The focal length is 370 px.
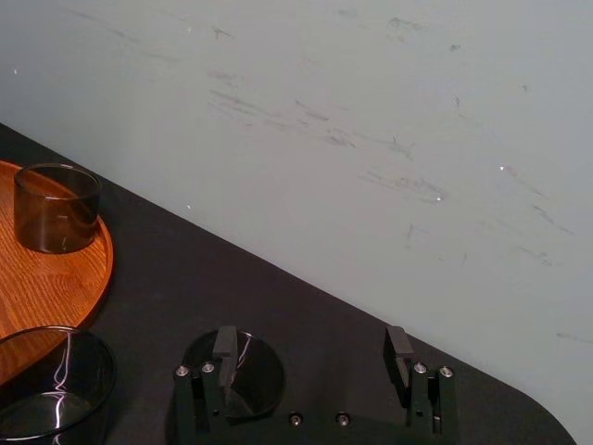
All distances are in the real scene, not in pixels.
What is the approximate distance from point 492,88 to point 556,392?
1.109ft

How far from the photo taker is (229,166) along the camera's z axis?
43.3 centimetres

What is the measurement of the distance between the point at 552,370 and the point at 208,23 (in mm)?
531

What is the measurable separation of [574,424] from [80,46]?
2.395ft

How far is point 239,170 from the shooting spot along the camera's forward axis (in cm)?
43.1

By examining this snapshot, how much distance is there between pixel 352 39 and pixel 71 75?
14.10 inches

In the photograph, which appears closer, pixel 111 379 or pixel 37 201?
pixel 111 379

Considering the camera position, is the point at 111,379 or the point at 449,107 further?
the point at 449,107

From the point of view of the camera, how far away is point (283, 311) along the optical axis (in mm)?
375

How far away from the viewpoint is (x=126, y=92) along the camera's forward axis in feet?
1.455

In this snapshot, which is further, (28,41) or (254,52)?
(28,41)

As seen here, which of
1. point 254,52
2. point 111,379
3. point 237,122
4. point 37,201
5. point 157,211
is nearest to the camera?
point 111,379

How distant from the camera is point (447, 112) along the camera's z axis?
0.347 m

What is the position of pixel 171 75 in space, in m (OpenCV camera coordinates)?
(-0.146, -0.176, 0.418)

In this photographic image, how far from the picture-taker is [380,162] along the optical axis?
381mm

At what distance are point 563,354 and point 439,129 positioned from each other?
0.277 meters

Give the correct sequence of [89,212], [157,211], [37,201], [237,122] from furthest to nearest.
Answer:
[157,211]
[237,122]
[89,212]
[37,201]

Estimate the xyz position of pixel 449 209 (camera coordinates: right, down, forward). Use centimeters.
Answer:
(15.6, -1.9, 37.6)

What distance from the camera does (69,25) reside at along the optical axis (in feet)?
1.439

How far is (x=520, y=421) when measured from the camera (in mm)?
359

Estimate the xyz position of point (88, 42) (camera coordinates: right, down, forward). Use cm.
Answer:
(-25.4, -22.5, 43.7)

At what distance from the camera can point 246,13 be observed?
372mm

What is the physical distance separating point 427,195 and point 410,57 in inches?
5.31
